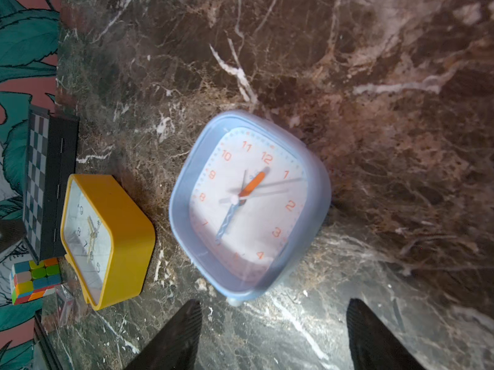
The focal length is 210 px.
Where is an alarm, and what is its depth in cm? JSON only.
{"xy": [110, 283], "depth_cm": 21.5}
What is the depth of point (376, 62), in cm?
11.9
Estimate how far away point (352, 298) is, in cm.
12.6
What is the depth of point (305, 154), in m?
0.103
